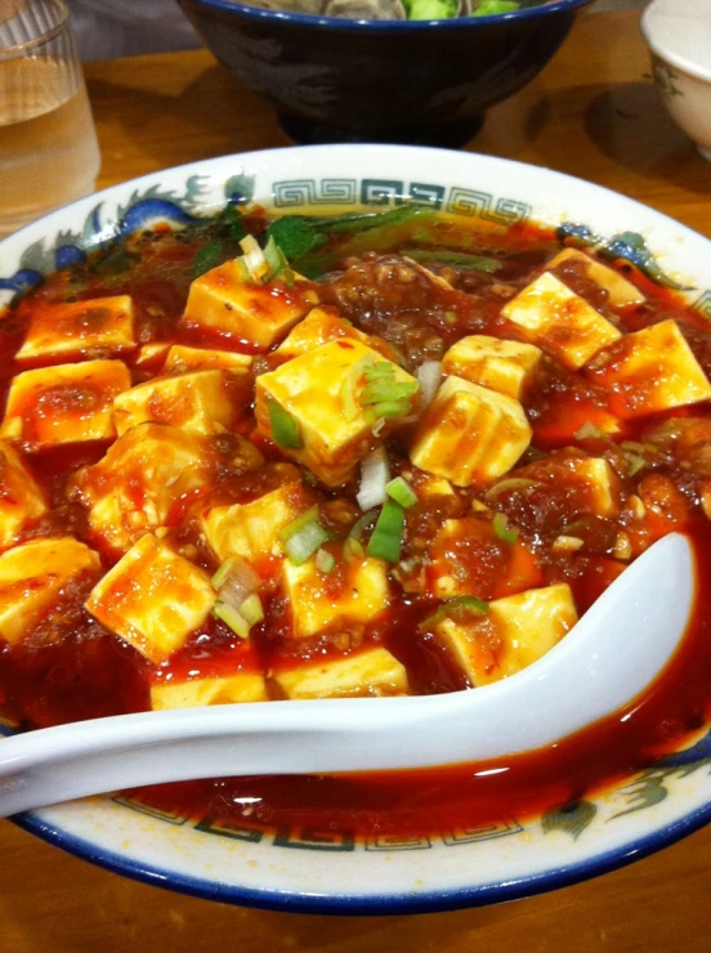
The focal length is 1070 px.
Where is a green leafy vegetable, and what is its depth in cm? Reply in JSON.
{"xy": [374, 219], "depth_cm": 34.6}
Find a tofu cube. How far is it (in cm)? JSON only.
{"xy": [325, 407], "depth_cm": 25.3}
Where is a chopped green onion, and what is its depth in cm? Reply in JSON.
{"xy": [455, 611], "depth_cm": 23.8}
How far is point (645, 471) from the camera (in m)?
0.272
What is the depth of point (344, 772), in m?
0.219
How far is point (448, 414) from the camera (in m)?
0.261
